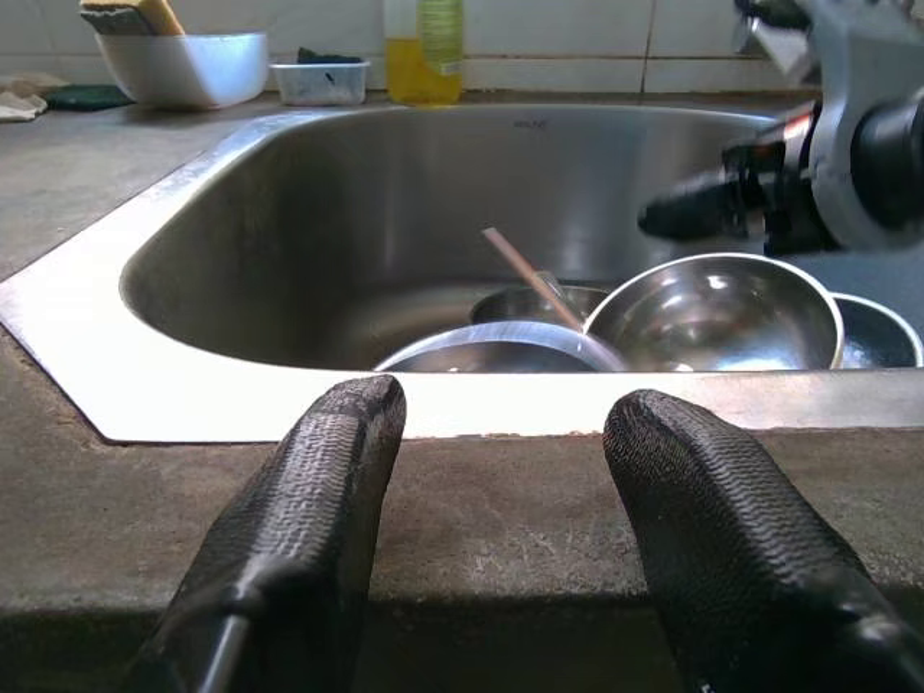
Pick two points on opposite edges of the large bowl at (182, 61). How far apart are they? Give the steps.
Physical span: about 5.6 cm
Edge pixels: (182, 35), (183, 109)
Apparent span = sqrt((183 - 182)^2 + (109 - 35)^2) = 74 px
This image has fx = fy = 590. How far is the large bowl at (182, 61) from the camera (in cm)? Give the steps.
Distance from the camera = focal length * physical span / apparent span = 590 * 5.6 / 74 = 44.6 cm
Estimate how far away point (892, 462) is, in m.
0.115
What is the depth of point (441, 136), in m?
0.535
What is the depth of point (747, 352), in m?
0.361
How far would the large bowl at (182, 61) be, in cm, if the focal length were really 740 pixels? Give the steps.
Distance from the camera = focal length * physical span / apparent span = 740 * 5.6 / 74 = 56.0 cm
